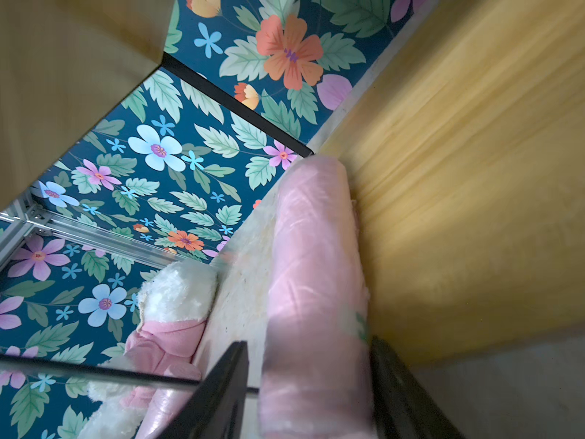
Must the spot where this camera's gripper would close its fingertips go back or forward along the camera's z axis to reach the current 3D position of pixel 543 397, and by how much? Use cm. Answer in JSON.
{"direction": "back", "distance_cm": 2.6}

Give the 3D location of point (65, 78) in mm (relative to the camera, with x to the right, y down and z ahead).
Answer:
(-89, -52, 99)

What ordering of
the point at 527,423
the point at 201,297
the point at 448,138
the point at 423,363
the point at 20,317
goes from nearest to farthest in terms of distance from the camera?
the point at 527,423, the point at 423,363, the point at 448,138, the point at 201,297, the point at 20,317

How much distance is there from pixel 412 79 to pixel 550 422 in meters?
0.169

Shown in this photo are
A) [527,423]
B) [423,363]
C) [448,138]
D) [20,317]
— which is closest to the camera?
[527,423]

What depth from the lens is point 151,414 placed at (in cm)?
31.3

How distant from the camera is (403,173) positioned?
0.452 feet

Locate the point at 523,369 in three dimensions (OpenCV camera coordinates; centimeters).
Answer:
(7.2, 4.4, 7.5)

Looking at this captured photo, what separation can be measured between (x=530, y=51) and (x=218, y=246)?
2.022 ft

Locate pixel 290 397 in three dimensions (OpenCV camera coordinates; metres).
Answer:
(0.000, 0.058, 0.087)

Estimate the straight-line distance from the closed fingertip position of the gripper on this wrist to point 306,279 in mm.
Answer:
28

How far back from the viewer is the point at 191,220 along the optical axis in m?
0.557

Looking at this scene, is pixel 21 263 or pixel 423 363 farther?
pixel 21 263

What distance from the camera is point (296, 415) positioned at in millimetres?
84

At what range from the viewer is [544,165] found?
0.082 meters

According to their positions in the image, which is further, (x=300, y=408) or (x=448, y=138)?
(x=448, y=138)

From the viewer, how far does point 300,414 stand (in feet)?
0.275

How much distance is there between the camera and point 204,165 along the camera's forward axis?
0.434 meters

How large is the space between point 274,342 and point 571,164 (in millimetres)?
120

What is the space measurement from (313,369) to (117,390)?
0.358 metres

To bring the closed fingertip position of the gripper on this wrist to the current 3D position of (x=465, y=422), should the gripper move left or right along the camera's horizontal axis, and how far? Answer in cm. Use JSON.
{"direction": "right", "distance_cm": 5.5}

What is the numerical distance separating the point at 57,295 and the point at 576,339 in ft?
2.509

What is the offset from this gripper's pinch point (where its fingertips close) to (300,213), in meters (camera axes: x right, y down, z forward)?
(0.001, -0.052, 0.043)

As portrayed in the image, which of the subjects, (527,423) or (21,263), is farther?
(21,263)

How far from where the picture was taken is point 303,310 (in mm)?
104

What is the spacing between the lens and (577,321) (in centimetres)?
6.6

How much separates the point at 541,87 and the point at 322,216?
0.102 m
